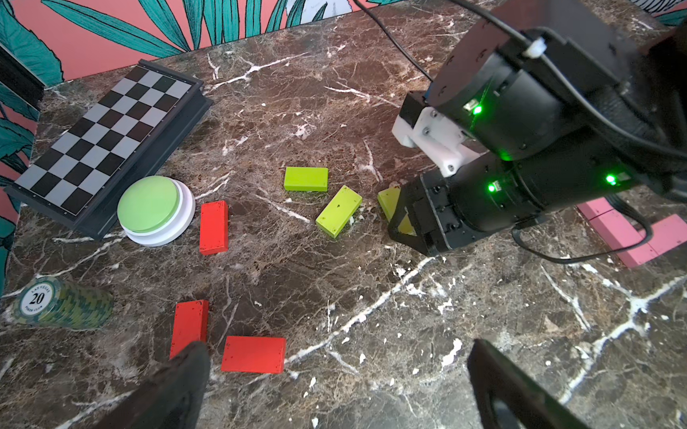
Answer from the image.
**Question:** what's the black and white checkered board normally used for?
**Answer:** playing chess or checkers

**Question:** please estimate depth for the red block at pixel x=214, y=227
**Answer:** 32.6 centimeters

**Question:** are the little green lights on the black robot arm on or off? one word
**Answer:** on

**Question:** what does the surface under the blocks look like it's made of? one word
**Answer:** marble

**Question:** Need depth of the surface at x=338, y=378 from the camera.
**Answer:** 27.9 centimeters

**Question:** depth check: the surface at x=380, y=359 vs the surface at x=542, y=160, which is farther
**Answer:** The surface at x=380, y=359

